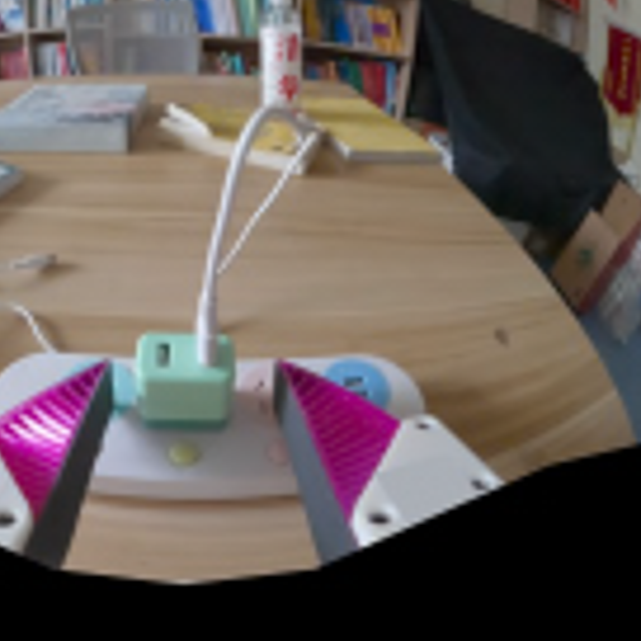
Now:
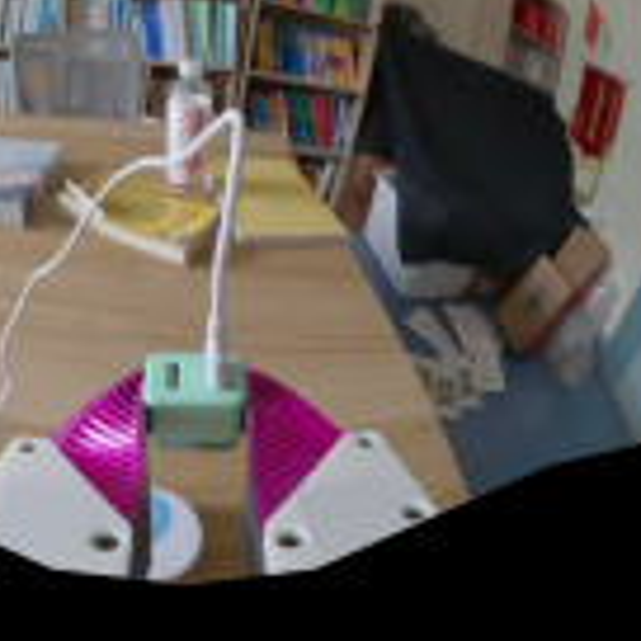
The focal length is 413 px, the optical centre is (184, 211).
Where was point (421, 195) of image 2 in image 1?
[476, 153]
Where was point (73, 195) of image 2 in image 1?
[175, 119]
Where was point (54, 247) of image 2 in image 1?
[163, 165]
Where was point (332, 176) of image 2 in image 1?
hidden
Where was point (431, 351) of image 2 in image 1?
hidden
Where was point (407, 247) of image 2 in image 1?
hidden
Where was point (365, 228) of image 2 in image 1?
hidden
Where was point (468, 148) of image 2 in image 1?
[514, 106]
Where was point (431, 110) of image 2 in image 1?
[476, 71]
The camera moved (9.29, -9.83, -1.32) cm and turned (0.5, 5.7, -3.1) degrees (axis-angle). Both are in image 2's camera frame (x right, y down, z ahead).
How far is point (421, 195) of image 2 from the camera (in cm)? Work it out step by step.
Match in image 1: (476, 153)
Lens distortion: too large to triangulate
Depth by eye ≈ 147.2 cm
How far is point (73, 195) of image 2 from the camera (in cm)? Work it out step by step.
Match in image 1: (175, 119)
Lens distortion: small
With the camera's turn undone = (175, 119) rotated by (-0.5, -5.7, 3.1) degrees = (139, 121)
Shift in y = 121 - 195 = -74 px
Pixels from centre = 121 - 211 = -90 px
Depth = (focal length · move down - pixels from centre · move ahead) / shift = (413 · (-9.83) - (-90) · (-1.32)) / (-74) = (-4059.79 - 118.8) / (-74) = -4178.59 / (-74) = 56.5 cm
